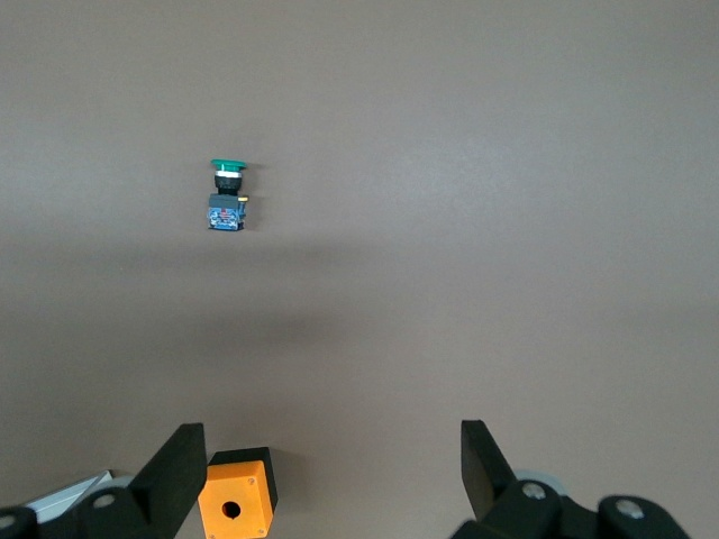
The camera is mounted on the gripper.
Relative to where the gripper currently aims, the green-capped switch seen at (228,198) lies 134 millimeters to the left and 103 millimeters up.
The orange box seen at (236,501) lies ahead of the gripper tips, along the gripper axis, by 307 millimeters.
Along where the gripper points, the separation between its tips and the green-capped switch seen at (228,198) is 334 millimeters.
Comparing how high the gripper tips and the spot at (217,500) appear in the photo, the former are higher.
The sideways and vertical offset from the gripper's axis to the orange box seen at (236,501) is 131 millimeters to the left and 242 millimeters down.
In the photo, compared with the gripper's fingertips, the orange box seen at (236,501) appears lower.
